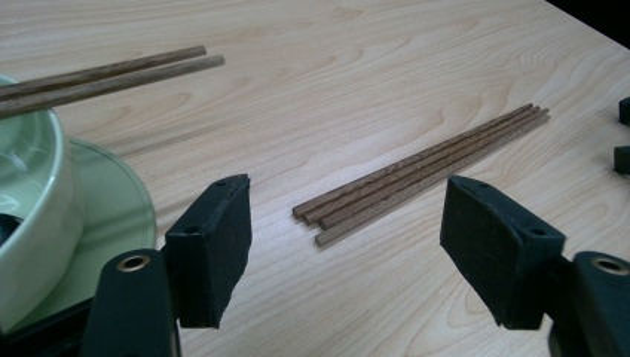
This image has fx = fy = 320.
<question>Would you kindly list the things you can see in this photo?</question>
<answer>I can see a pale green bowl on a green saucer, brown wooden chopsticks, a light wood-grain table and black gripper fingers.</answer>
<question>The spot at (510, 49) vs the pale wood-grain table at (357, 51): is the first one farther from the camera? Return JSON.</question>
<answer>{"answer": true}</answer>
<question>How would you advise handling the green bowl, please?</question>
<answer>Please move it gently and keep it level, as there are sticks resting across it that could roll off.</answer>
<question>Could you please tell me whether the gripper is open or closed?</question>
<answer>It is open.</answer>
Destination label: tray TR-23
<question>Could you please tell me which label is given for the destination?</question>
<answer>The destination label given is TR-23.</answer>
